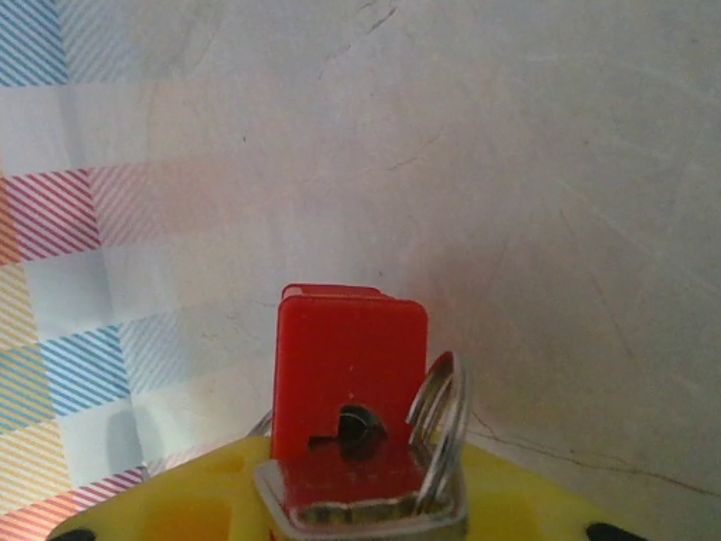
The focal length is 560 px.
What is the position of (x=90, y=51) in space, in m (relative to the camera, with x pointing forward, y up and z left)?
(0.383, 0.156, 0.193)

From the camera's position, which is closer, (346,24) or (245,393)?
(346,24)

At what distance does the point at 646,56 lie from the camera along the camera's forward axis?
0.067 meters

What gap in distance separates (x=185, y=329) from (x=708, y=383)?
10.48 inches

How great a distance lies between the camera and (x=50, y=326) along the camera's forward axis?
0.574 metres

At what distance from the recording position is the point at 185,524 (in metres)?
0.070

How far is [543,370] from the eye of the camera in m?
0.091

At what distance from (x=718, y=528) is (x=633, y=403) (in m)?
0.017

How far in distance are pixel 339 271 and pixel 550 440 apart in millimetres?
66

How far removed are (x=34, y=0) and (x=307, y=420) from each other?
2.058ft

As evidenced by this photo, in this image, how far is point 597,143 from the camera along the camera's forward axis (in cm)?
7.4

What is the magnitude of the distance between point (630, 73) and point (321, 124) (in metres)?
0.078

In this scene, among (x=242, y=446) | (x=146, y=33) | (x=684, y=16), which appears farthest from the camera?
(x=146, y=33)

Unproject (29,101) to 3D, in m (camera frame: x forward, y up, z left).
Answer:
(0.539, 0.170, 0.335)

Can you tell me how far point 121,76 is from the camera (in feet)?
1.020

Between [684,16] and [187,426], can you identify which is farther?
[187,426]

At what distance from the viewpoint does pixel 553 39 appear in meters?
0.076

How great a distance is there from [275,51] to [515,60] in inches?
3.21

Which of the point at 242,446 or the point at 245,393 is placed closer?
the point at 242,446

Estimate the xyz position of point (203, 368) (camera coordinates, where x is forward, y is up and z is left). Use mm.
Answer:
(282, -50, 80)

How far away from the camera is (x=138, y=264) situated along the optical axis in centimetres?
38.0

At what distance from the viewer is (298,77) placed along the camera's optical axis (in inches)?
5.40

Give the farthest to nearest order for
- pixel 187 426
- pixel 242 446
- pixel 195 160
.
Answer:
1. pixel 187 426
2. pixel 195 160
3. pixel 242 446
